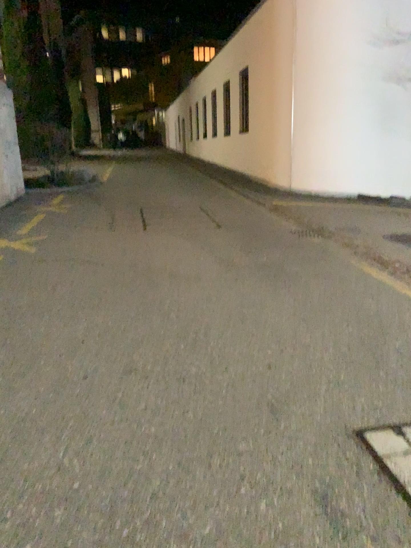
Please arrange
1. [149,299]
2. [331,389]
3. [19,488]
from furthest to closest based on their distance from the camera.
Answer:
[149,299]
[331,389]
[19,488]

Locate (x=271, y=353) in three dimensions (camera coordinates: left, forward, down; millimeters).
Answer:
(-433, 2945, 549)

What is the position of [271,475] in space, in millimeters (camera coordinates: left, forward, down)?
(-278, 1892, 857)

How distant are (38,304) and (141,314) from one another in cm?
93

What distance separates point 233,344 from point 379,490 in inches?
55.1

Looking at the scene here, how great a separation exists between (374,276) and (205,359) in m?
2.42

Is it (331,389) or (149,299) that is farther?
(149,299)

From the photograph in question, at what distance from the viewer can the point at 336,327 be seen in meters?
3.33

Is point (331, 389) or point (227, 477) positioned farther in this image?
point (331, 389)

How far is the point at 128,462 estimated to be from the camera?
77.9 inches

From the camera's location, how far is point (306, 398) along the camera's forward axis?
8.00ft

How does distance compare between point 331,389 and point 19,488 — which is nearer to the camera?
point 19,488

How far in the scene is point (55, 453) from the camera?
2.04 metres

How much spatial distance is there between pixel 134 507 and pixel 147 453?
1.03 ft

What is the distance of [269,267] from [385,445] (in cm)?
291

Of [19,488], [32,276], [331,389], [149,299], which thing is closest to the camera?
[19,488]

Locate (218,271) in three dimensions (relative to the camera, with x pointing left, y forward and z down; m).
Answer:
(-0.14, 4.72, 0.04)

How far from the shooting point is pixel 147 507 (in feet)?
5.66

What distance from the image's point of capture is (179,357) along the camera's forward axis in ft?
9.48

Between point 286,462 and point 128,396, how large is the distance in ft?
3.05

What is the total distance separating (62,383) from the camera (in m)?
2.61

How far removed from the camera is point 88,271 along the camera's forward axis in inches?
186

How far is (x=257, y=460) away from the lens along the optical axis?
1.98 metres
